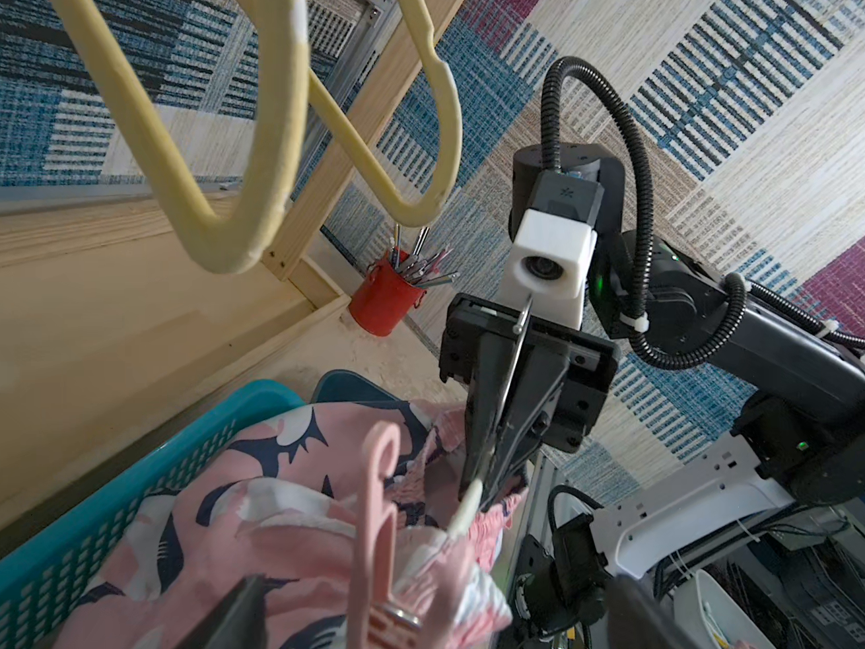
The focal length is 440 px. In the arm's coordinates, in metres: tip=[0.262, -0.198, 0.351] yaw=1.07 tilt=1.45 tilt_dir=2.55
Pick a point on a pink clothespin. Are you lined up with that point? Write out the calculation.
Pink clothespin: at (395, 644)
Where the gripper would land if it went straight down: below the image
Gap right in the image: about -0.014 m
Gap up in the image: about -0.019 m (measured parallel to the ground, though from here the point appears above the landing spot)
Image right, in the arm's axes = (cos(yaw), sin(yaw)) = (cos(1.07), sin(1.07)) = (0.480, 0.877)
Image up, in the arm's axes = (-sin(yaw), cos(yaw)) = (-0.877, 0.480)
Move = gap right * image right + gap up * image up = -0.014 * (0.480, 0.877) + (-0.019) * (-0.877, 0.480) = (0.010, -0.021) m
Goal = tip + move = (0.262, -0.198) + (0.010, -0.021) = (0.272, -0.219) m
Distance to move = sqrt(0.010^2 + (-0.021)^2) = 0.023 m
Lined up (within 0.02 m)? 0.023 >= 0.02, so no
